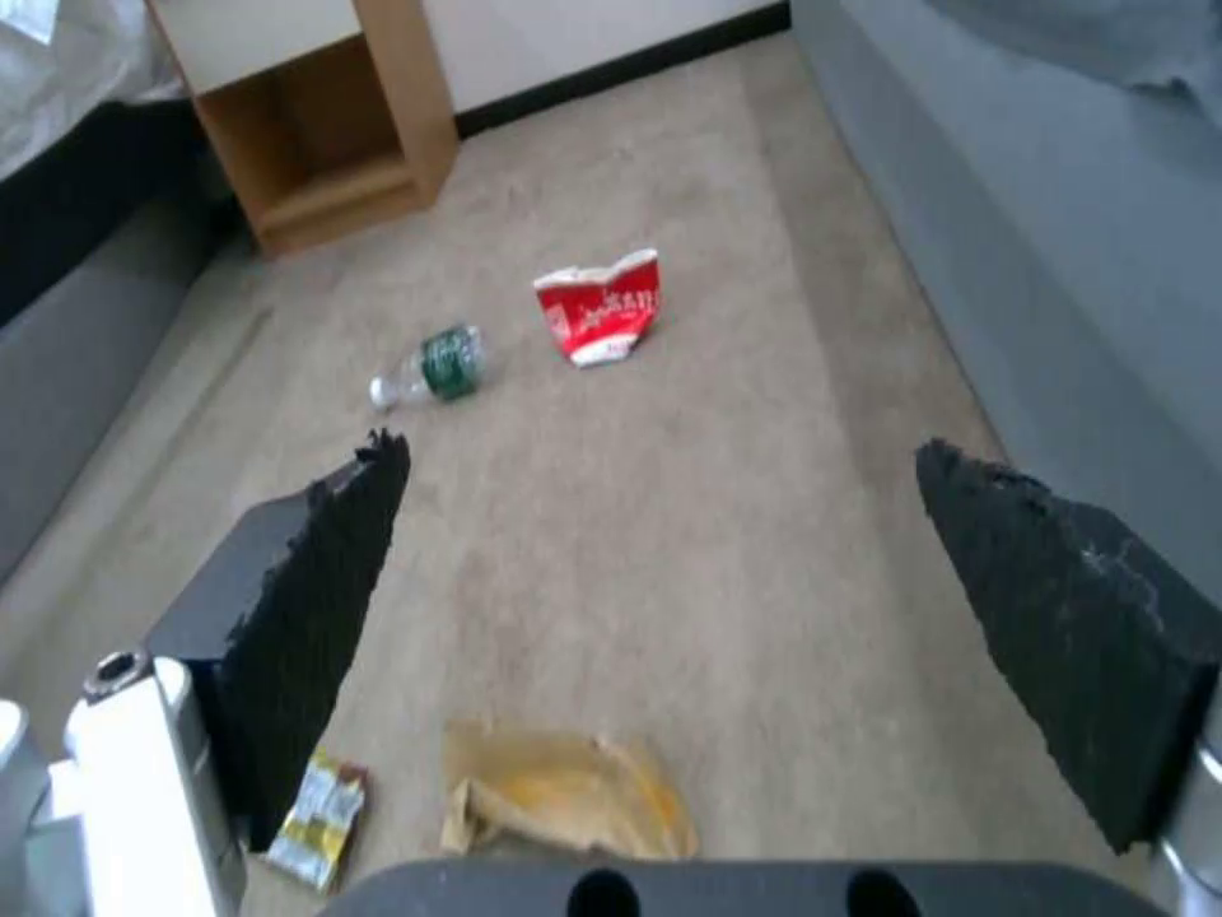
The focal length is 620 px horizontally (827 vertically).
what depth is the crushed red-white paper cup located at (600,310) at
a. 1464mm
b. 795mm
b
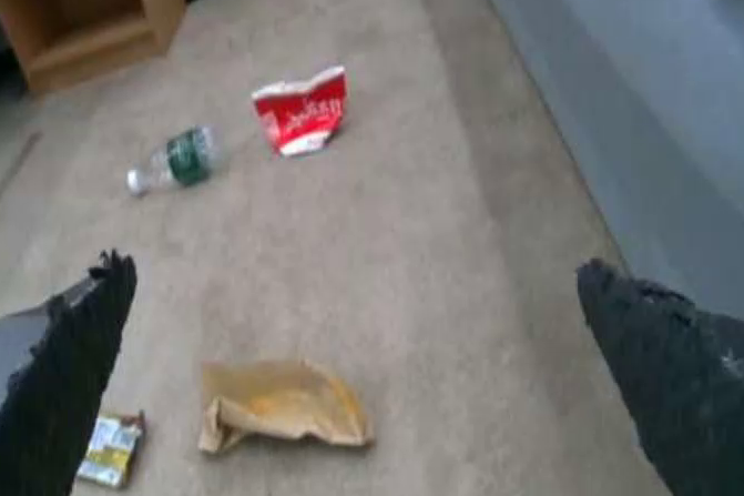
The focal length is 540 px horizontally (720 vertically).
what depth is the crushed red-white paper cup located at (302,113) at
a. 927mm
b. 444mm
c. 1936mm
a
